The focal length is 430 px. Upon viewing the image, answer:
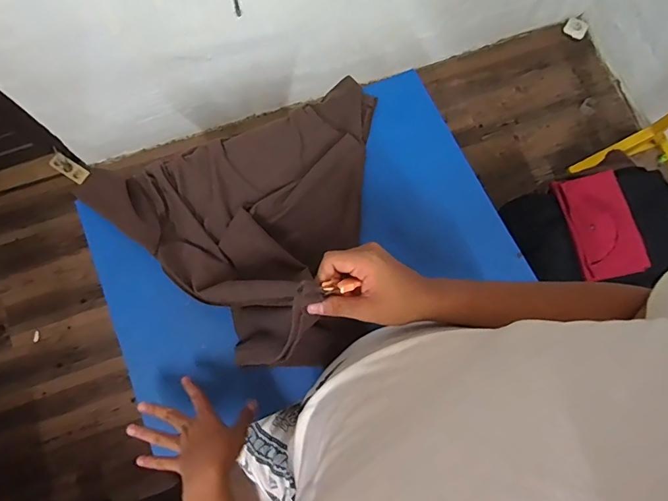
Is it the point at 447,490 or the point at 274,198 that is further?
the point at 274,198

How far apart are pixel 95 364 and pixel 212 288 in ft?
3.541

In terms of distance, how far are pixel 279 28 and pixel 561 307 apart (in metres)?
1.253

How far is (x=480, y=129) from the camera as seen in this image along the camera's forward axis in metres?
1.709

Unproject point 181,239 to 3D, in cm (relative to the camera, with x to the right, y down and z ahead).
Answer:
(-26.7, -1.9, 75.2)

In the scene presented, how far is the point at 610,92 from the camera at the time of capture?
1.774 meters

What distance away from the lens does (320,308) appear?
484 mm

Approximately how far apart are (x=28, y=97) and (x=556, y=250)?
59.79 inches

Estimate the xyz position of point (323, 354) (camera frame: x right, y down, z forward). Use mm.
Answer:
(-18, 171, 713)

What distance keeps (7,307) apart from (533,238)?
174.8 centimetres

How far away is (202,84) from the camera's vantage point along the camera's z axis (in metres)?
1.422

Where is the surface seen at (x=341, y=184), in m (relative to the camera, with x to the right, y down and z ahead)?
(0.013, -0.121, 0.790)

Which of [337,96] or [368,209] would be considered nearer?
[368,209]

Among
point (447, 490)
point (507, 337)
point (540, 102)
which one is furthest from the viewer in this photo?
point (540, 102)

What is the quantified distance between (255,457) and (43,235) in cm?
132.0

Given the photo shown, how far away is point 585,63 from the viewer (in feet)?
5.760

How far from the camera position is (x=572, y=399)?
25.5cm

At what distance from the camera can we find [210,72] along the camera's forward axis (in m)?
1.386

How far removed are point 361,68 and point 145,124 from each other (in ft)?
2.703

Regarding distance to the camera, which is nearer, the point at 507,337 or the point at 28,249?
the point at 507,337

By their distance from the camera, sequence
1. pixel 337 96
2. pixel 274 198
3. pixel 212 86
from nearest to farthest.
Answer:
pixel 274 198
pixel 337 96
pixel 212 86

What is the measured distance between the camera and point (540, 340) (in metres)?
0.322

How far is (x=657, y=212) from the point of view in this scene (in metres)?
1.076
